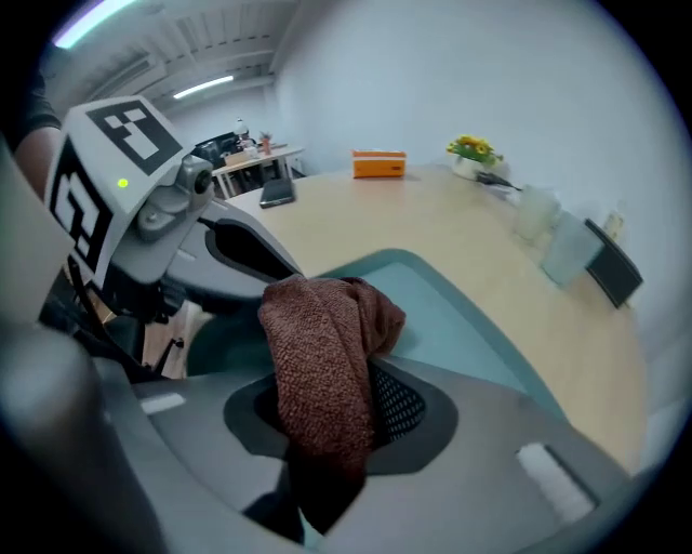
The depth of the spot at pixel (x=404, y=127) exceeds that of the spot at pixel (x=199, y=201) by 0.67 metres.
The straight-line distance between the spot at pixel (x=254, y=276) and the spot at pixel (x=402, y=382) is 0.11 metres.
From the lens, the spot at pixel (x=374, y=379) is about 0.09 metres away.
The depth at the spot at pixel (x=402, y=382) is 0.07 metres.
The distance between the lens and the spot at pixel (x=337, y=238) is 0.23 metres.
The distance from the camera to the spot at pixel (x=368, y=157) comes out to 0.38 metres.
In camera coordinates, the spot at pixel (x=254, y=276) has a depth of 0.10 metres.
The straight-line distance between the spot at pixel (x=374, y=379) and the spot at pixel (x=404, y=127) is 1.21 metres.
